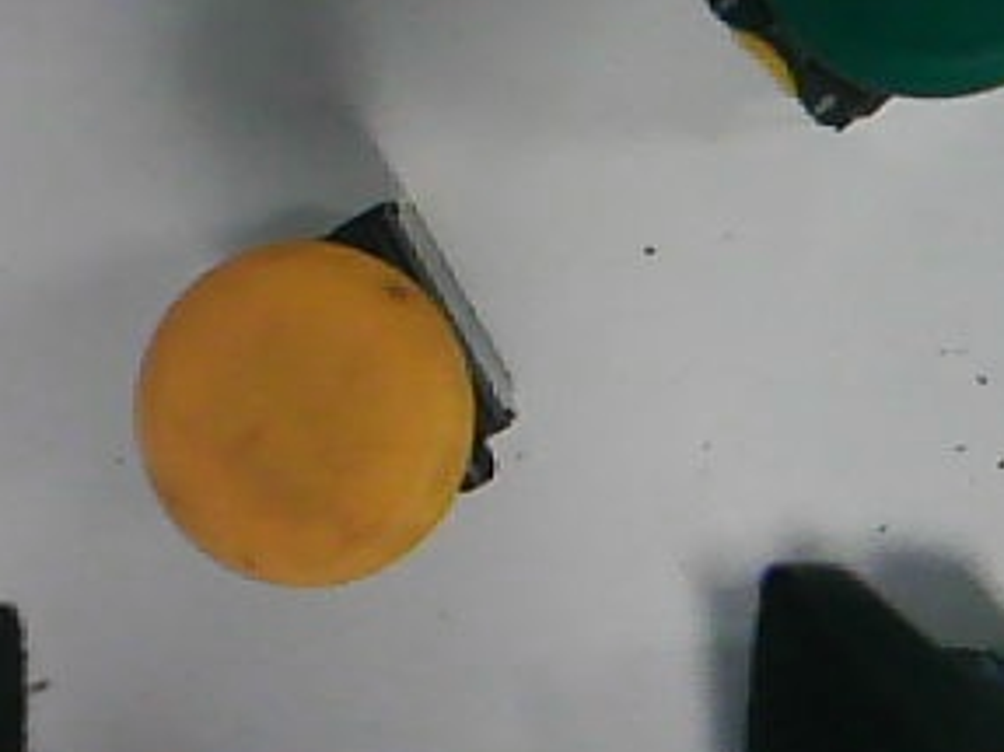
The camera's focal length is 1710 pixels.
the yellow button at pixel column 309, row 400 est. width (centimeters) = 4
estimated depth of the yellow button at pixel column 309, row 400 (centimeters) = 19
